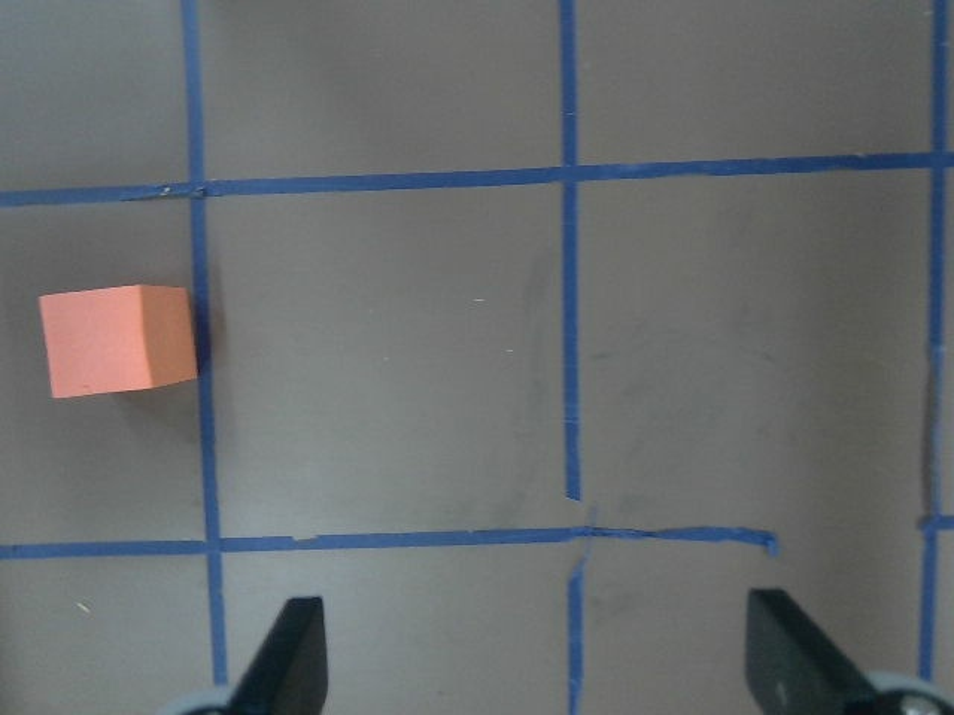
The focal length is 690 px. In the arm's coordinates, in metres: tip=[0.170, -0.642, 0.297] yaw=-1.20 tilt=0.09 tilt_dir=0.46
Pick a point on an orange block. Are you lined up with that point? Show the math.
Orange block: at (114, 338)
Where the gripper would land: (506, 440)
Gap right in the picture ~ -0.224 m
Gap up in the picture ~ 0.071 m
Picture right, in the arm's axes = (cos(yaw), sin(yaw)) = (cos(-1.20), sin(-1.20)) = (0.362, -0.932)
Picture up, in the arm's axes = (-sin(yaw), cos(yaw)) = (0.932, 0.362)
Move = gap right * picture right + gap up * picture up = -0.224 * (0.362, -0.932) + 0.071 * (0.932, 0.362) = (-0.015, 0.234) m
Goal = tip + move = (0.170, -0.642) + (-0.015, 0.234) = (0.155, -0.408) m
Length of the move = sqrt((-0.015)**2 + 0.234**2) = 0.234 m
Lined up (within 0.02 m)? 0.234 >= 0.02, so no
